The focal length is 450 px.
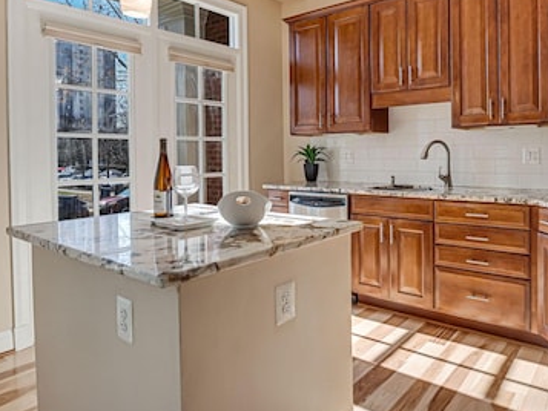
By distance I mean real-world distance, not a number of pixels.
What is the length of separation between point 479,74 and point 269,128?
7.00ft

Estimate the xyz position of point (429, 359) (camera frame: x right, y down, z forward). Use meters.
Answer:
(0.89, 0.87, 2.51)

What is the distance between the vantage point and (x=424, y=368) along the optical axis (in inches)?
95.0

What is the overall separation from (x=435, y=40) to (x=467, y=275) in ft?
5.53

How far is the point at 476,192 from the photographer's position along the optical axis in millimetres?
2793

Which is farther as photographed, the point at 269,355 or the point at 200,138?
the point at 200,138

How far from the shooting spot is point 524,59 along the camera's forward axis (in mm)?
2549

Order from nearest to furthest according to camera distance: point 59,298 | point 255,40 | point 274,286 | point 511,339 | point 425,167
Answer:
1. point 274,286
2. point 59,298
3. point 511,339
4. point 425,167
5. point 255,40

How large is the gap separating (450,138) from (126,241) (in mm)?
2632

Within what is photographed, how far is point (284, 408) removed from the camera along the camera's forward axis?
5.16ft

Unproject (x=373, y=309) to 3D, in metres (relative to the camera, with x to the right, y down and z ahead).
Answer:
(0.76, 0.77, 3.34)

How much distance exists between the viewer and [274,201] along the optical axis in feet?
12.9

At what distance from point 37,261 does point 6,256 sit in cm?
121

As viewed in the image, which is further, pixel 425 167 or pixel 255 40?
pixel 255 40

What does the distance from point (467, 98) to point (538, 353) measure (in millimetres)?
1669

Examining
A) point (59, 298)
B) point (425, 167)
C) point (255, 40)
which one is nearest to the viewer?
point (59, 298)

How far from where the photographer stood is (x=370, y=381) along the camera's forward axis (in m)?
2.36

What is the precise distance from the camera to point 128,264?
1.25 m

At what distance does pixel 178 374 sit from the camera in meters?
1.28

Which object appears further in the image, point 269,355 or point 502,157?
point 502,157

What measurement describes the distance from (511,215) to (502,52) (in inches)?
43.1

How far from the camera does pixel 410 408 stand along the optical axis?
2078 mm

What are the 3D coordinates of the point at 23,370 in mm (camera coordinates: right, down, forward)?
(-1304, 869, 2827)
